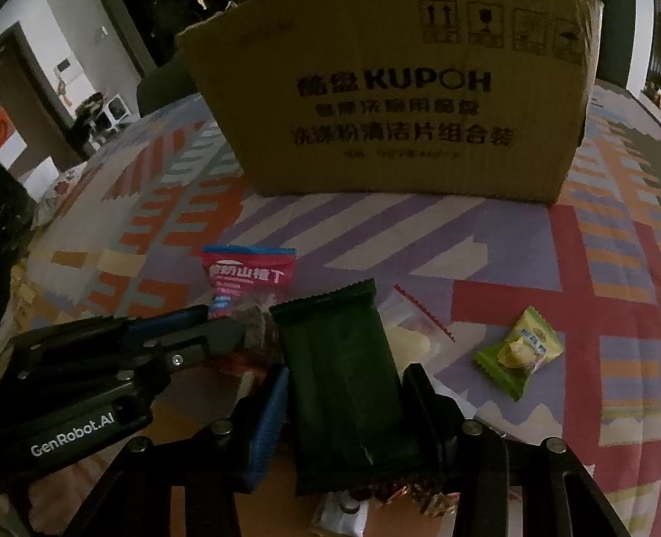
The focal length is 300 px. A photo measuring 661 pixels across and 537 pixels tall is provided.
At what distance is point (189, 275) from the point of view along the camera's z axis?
212 millimetres

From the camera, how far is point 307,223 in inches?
8.15

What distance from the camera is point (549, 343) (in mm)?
114

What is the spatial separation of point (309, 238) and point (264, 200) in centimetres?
6.6

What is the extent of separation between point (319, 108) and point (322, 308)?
112mm

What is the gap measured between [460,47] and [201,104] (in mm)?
570

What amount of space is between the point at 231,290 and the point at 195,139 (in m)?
0.335

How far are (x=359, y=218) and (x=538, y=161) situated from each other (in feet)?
0.407

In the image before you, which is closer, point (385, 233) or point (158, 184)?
point (385, 233)

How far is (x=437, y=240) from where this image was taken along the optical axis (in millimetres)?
172

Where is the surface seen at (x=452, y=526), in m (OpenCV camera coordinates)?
(0.052, 0.113, 0.085)

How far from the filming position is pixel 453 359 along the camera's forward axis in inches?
5.16

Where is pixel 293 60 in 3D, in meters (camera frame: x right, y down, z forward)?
(-0.021, -0.110, 0.129)

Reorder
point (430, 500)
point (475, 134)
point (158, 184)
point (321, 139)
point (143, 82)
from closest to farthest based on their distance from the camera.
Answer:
point (430, 500), point (475, 134), point (321, 139), point (158, 184), point (143, 82)

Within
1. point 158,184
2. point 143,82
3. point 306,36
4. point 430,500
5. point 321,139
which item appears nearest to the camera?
point 430,500

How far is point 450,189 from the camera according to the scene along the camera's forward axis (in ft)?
0.601

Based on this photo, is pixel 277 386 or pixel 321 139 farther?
pixel 321 139

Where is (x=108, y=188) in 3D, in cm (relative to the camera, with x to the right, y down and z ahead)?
(-40.3, -15.3, 41.5)

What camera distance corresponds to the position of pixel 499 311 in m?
0.137

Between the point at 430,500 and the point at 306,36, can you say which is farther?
the point at 306,36

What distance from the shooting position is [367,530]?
9.4 cm

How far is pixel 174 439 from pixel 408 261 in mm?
179

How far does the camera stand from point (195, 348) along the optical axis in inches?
4.49
